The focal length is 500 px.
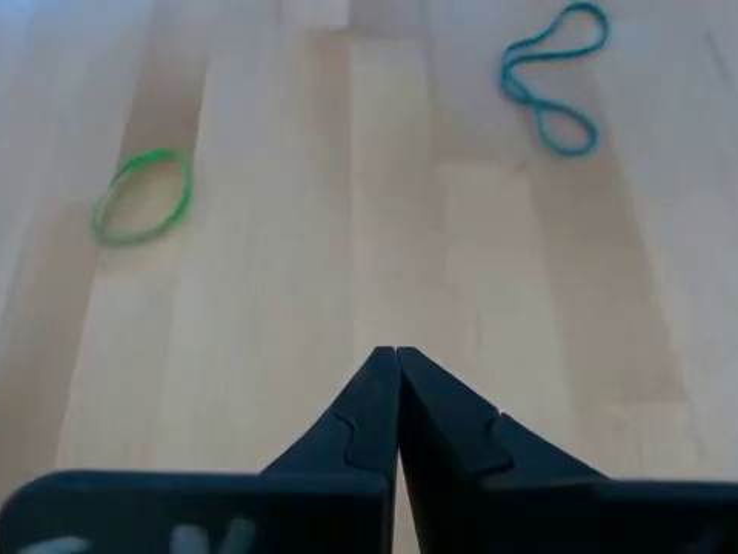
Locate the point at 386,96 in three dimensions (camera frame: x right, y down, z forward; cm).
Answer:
(1.0, -10.7, 29.7)

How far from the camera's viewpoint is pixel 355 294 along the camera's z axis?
0.245 metres

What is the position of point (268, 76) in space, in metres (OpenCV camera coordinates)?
(-0.064, -0.126, 0.310)

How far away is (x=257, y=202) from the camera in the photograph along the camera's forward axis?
27.1 centimetres

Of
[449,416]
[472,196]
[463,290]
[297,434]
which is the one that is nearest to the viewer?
[449,416]

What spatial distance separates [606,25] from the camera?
1.017ft

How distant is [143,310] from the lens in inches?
9.75

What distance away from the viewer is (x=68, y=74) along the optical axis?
0.323m

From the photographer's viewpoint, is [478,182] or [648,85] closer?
[478,182]

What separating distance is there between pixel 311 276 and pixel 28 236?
0.168 metres

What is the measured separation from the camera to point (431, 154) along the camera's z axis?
278mm

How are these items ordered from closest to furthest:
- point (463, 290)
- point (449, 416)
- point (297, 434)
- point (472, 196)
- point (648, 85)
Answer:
point (449, 416), point (297, 434), point (463, 290), point (472, 196), point (648, 85)

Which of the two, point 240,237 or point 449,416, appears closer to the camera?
point 449,416

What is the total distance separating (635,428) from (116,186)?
292 mm

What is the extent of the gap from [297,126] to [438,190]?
0.093 meters

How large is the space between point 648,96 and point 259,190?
0.222 m

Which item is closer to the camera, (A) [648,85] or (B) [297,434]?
(B) [297,434]

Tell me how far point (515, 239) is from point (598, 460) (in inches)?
4.17

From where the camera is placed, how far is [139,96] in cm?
31.0

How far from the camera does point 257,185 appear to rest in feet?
0.906

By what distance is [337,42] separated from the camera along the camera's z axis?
31.8 cm

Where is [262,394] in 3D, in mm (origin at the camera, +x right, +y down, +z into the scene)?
(-50, 54, 227)

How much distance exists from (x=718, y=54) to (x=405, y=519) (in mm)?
303
